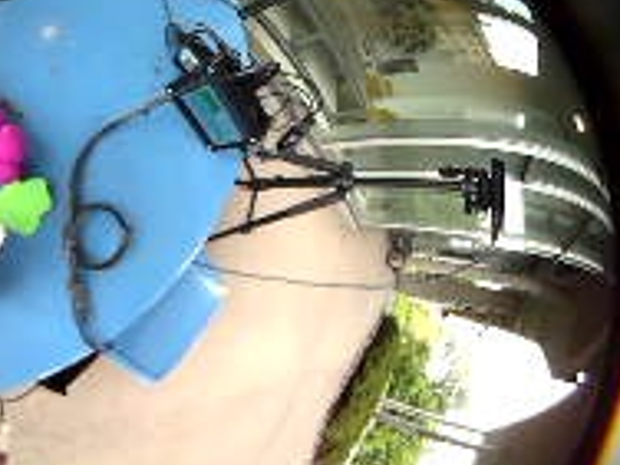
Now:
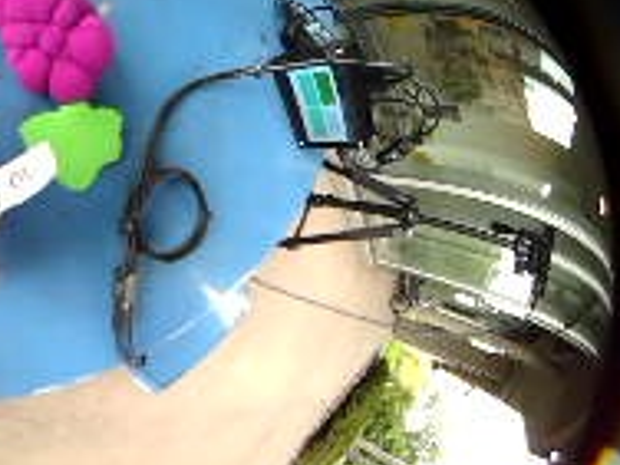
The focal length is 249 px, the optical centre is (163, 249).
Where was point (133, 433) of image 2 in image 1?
[152, 430]
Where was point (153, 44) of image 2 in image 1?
[60, 115]
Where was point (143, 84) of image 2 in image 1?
[57, 148]
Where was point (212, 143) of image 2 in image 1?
[123, 175]
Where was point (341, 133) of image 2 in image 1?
[234, 135]
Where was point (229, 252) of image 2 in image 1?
[156, 253]
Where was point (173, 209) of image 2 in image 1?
[98, 232]
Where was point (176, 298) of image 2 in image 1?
[121, 295]
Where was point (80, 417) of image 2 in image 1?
[99, 423]
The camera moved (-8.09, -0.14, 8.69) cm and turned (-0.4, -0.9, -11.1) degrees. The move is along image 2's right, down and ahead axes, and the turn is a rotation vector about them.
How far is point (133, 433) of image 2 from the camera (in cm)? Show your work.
Match in image 1: (152, 430)
Lens distortion: too large to triangulate
Depth ≈ 123.5 cm
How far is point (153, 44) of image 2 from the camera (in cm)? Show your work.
Match in image 1: (60, 115)
Lens distortion: too large to triangulate
Depth ≈ 18.9 cm
